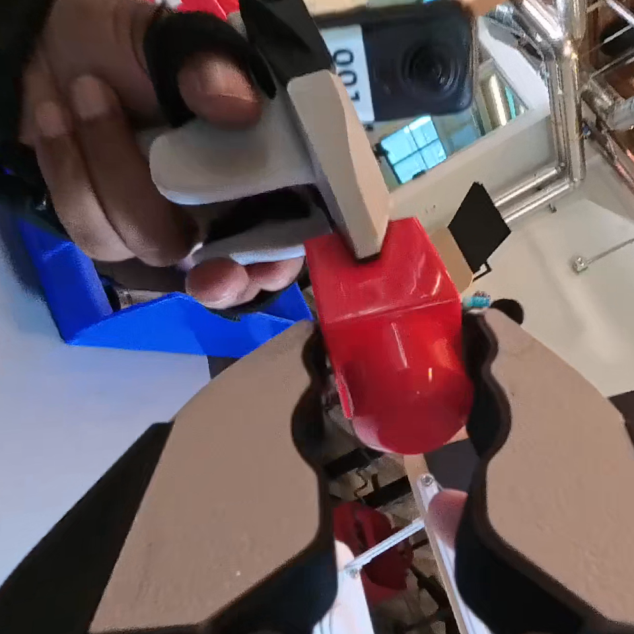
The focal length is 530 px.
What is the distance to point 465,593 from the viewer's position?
71 millimetres

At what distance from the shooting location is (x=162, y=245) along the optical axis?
7.83 inches

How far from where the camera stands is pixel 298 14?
0.537 ft

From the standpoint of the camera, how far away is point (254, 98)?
15.8 cm

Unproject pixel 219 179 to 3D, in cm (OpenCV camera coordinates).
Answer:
(-2.4, -3.6, 15.1)

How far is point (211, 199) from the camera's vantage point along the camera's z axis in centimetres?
15.3

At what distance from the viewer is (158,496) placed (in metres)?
0.082

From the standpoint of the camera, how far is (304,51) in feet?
0.513

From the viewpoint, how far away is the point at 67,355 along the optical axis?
1.415ft

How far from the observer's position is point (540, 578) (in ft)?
0.199
